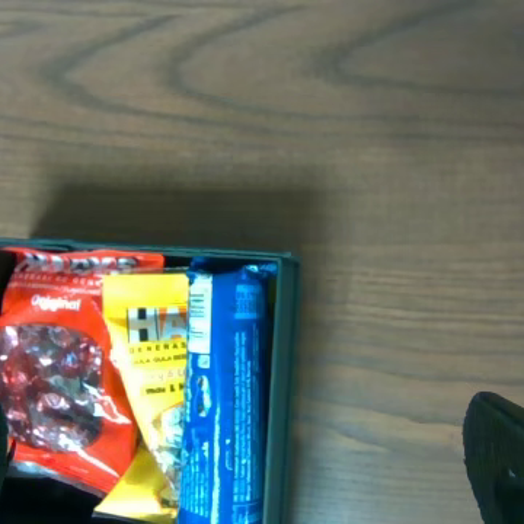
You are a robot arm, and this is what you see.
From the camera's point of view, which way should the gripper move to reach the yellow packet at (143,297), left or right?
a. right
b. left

b

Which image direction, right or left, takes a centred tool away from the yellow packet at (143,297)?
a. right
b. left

a

